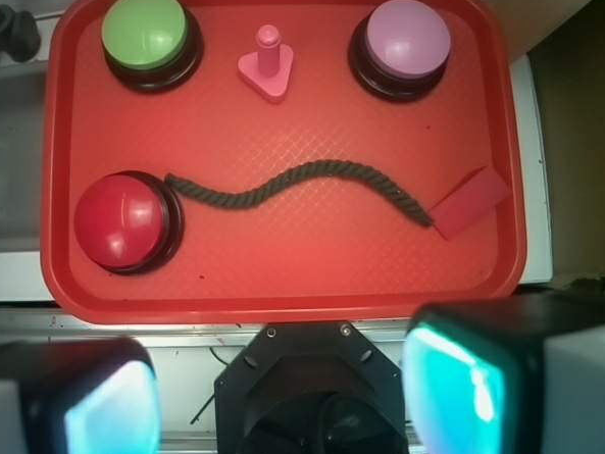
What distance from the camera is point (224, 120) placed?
29.5 cm

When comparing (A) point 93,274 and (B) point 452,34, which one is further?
(B) point 452,34

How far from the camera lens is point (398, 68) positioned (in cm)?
27.7

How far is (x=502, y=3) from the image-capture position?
0.293 metres

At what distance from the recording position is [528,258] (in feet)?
1.035

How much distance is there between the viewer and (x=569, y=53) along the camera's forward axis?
0.281 meters

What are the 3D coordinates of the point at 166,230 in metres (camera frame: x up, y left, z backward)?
(-0.002, 0.107, -0.261)

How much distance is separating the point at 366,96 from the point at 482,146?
11.6cm

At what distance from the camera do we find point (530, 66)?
0.329m

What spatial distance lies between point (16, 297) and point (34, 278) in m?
0.025

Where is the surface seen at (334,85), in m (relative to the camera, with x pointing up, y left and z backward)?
(0.128, -0.029, -0.306)

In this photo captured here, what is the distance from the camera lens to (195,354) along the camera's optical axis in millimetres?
279

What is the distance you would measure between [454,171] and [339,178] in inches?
4.16

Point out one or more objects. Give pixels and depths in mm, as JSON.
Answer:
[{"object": "red dome button", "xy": [122, 219], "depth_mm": 246}, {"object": "pale-green button", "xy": [145, 30], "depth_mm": 261}, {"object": "pink bolt", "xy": [268, 66], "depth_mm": 272}, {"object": "red tray", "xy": [281, 283], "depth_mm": 286}, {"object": "small red wedge", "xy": [471, 202], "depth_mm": 291}, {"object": "pink button", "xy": [407, 38], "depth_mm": 275}]

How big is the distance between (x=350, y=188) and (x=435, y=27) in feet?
0.495

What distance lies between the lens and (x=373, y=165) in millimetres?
302
